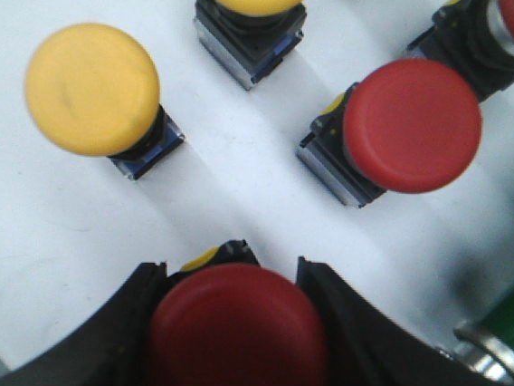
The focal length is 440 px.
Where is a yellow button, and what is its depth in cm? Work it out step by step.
Position in the image: (93, 89)
Opposite edges: (24, 89), (159, 89)
Size in the image = 159 - 24 = 135 px
Physical size ≈ 3.8 cm
Distance = focal length * physical size / size in the image = 440 * 3.8 / 135 = 12.4 cm
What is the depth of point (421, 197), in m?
0.199
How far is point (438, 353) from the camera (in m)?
0.078
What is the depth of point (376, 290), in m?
0.197
